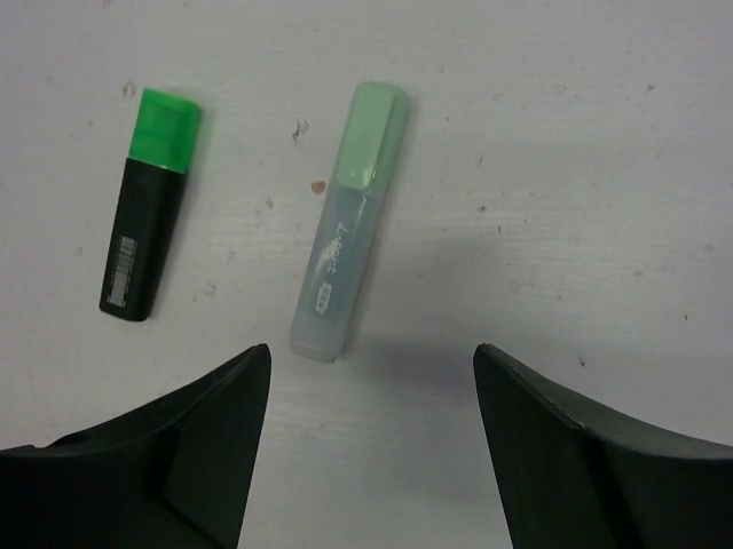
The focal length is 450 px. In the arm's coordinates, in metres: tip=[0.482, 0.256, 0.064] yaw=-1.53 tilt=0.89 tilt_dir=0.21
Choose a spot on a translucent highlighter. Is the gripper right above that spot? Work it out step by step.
Translucent highlighter: pixel (326, 286)
Where the gripper would land: (394, 322)
Offset right in the image ~ -0.026 m
Offset up in the image ~ 0.015 m
Image right, in the arm's axes = (cos(yaw), sin(yaw)) = (cos(-1.53), sin(-1.53)) = (0.041, -0.999)
Image up, in the arm's axes = (-sin(yaw), cos(yaw)) = (0.999, 0.041)
Move = offset right * image right + offset up * image up = -0.026 * (0.041, -0.999) + 0.015 * (0.999, 0.041) = (0.014, 0.027) m
New position = tip + move = (0.482, 0.256) + (0.014, 0.027) = (0.496, 0.283) m
Length of the move = sqrt(0.014**2 + 0.027**2) = 0.030 m
Lined up (within 0.02 m)? 0.030 >= 0.02, so no
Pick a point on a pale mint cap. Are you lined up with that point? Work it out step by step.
Pale mint cap: pixel (373, 135)
Where the gripper would land: (394, 322)
Offset right in the image ~ -0.006 m
Offset up in the image ~ 0.076 m
Image right, in the arm's axes = (cos(yaw), sin(yaw)) = (cos(-1.53), sin(-1.53)) = (0.041, -0.999)
Image up, in the arm's axes = (-sin(yaw), cos(yaw)) = (0.999, 0.041)
Move = offset right * image right + offset up * image up = -0.006 * (0.041, -0.999) + 0.076 * (0.999, 0.041) = (0.076, 0.009) m
New position = tip + move = (0.482, 0.256) + (0.076, 0.009) = (0.558, 0.265) m
Length of the move = sqrt(0.076**2 + 0.009**2) = 0.077 m
Lined up (within 0.02 m)? 0.077 >= 0.02, so no
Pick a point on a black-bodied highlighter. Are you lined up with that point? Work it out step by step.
Black-bodied highlighter: pixel (135, 256)
Where the gripper would land: (394, 322)
Offset right in the image ~ -0.116 m
Offset up in the image ~ 0.029 m
Image right, in the arm's axes = (cos(yaw), sin(yaw)) = (cos(-1.53), sin(-1.53)) = (0.041, -0.999)
Image up, in the arm's axes = (-sin(yaw), cos(yaw)) = (0.999, 0.041)
Move = offset right * image right + offset up * image up = -0.116 * (0.041, -0.999) + 0.029 * (0.999, 0.041) = (0.024, 0.117) m
New position = tip + move = (0.482, 0.256) + (0.024, 0.117) = (0.506, 0.373) m
Length of the move = sqrt(0.024**2 + 0.117**2) = 0.119 m
Lined up (within 0.02 m)? 0.119 >= 0.02, so no
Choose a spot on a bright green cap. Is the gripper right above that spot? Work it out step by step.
Bright green cap: pixel (167, 128)
Where the gripper would land: (394, 322)
Offset right in the image ~ -0.098 m
Offset up in the image ~ 0.084 m
Image right, in the arm's axes = (cos(yaw), sin(yaw)) = (cos(-1.53), sin(-1.53)) = (0.041, -0.999)
Image up, in the arm's axes = (-sin(yaw), cos(yaw)) = (0.999, 0.041)
Move = offset right * image right + offset up * image up = -0.098 * (0.041, -0.999) + 0.084 * (0.999, 0.041) = (0.080, 0.101) m
New position = tip + move = (0.482, 0.256) + (0.080, 0.101) = (0.562, 0.357) m
Length of the move = sqrt(0.080**2 + 0.101**2) = 0.129 m
Lined up (within 0.02 m)? 0.129 >= 0.02, so no
